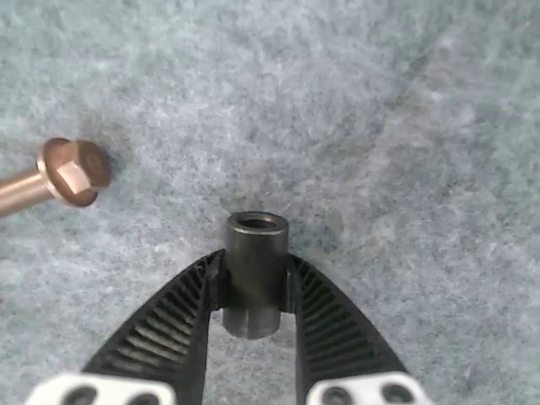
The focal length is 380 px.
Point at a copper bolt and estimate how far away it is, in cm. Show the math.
Pixel: (72, 169)
Opposite edges: (48, 140), (55, 197)
Apparent span = √((55 − 48)² + (197 − 140)²) = 57 px
True span ≈ 1.5 cm
Distance from the camera = focal length × true span / apparent span = 380 × 1.5 / 57 = 10.0 cm
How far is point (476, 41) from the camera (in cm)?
10.6
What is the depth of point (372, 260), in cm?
12.5
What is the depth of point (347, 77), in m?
0.109
